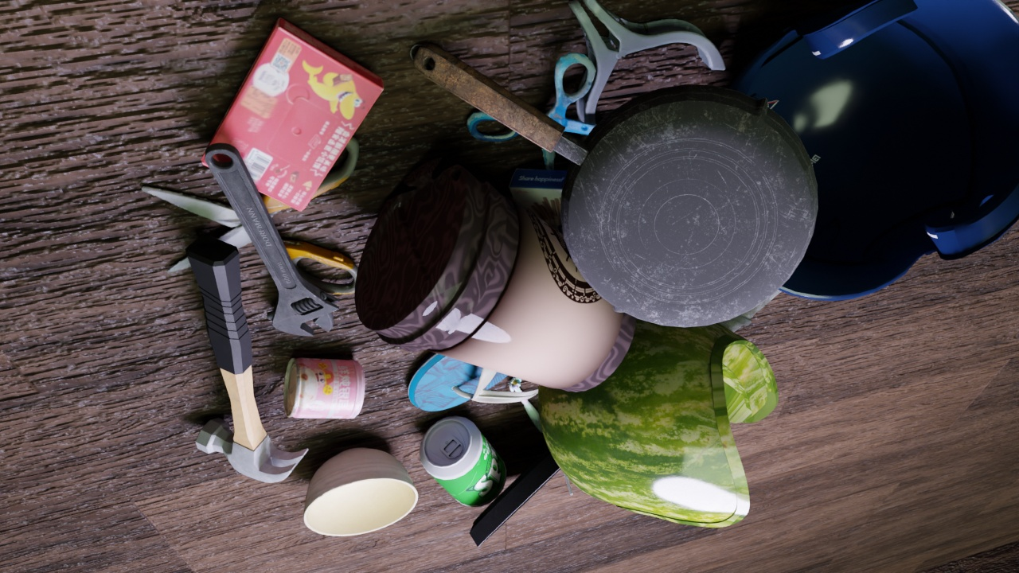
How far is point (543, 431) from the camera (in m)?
0.90
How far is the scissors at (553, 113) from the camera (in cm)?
64.0
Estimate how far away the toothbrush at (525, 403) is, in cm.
102.2
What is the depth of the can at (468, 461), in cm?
101.2
